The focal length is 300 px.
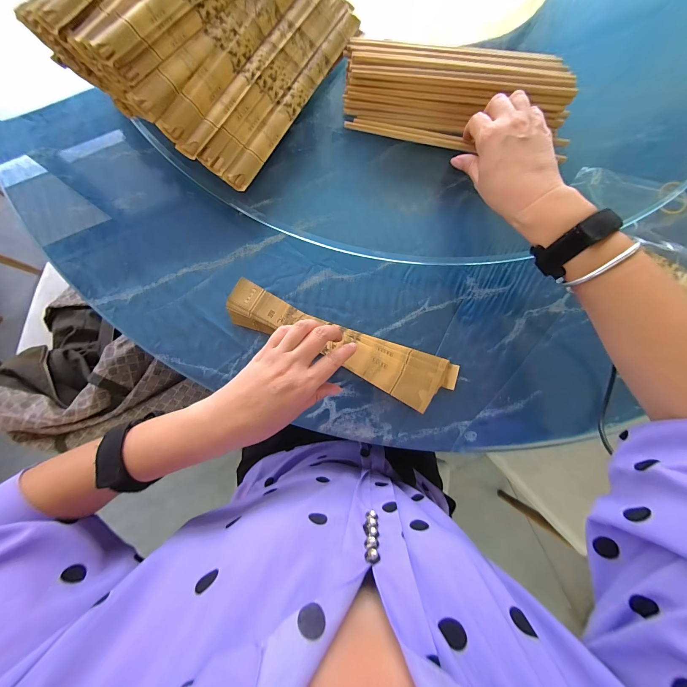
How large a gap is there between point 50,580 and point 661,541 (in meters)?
0.44

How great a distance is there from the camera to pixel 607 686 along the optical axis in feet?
0.58

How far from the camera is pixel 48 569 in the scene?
0.762ft

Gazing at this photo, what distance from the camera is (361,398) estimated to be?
1.186 ft

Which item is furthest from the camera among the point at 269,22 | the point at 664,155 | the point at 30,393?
the point at 30,393

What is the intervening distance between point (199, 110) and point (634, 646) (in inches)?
22.51

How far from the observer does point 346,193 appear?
1.301 ft

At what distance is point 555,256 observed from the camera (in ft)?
0.88

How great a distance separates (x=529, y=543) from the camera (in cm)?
95.3

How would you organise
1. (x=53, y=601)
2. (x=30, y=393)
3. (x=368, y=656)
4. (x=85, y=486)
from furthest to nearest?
(x=30, y=393) → (x=85, y=486) → (x=53, y=601) → (x=368, y=656)

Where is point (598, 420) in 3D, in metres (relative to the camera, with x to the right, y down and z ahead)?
(0.306, 0.092, 0.359)

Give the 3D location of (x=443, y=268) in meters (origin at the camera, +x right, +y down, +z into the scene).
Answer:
(0.129, -0.096, 0.383)

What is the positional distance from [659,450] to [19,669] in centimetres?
43.8

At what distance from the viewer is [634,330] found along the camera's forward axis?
234 mm

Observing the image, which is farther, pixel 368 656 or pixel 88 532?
pixel 88 532

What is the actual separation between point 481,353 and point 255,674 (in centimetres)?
34.4

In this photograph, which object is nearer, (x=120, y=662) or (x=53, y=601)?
(x=120, y=662)

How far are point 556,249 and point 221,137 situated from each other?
0.37 meters

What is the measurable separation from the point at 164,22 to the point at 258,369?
1.199 ft

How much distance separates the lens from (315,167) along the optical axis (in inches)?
15.11

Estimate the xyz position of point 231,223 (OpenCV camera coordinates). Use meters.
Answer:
(-0.145, -0.154, 0.386)

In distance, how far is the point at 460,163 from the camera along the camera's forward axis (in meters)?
0.35
